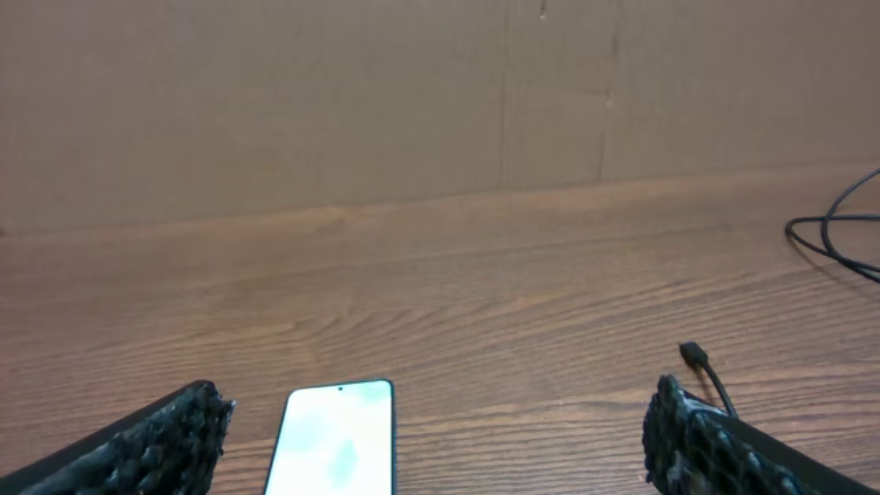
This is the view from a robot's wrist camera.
The horizontal and vertical correction to target the phone is 2.6 in left and 6.3 in down.
The axial distance from the jaws to the phone is 4.9 in.
